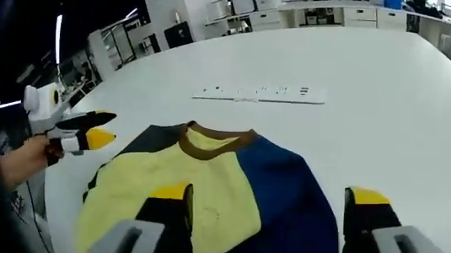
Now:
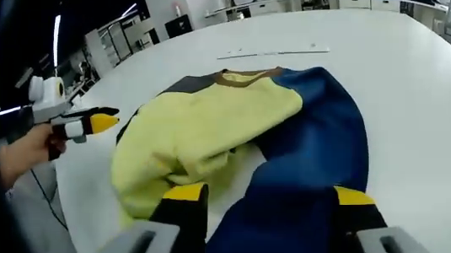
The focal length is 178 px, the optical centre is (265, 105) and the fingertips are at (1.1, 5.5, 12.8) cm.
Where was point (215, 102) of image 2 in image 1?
[173, 175]
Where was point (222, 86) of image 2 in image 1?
[183, 152]
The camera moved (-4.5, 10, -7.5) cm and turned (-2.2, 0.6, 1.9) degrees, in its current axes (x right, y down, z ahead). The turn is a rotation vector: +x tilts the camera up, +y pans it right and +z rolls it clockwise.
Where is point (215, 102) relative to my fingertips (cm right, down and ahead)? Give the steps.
In image 1: (173, 175)
Lens distortion: too large to triangulate
Estimated depth ≈ 27.2 cm
Right of the camera ≈ -7.9 cm
Down from the camera ≈ -0.5 cm
Offset = (right, down, depth) − fingertips = (-7.9, -0.5, 27.2) − (1.1, 5.5, 12.8) = (-9.0, -6.0, 14.4) cm
Would closing now pinch that exact spot? no
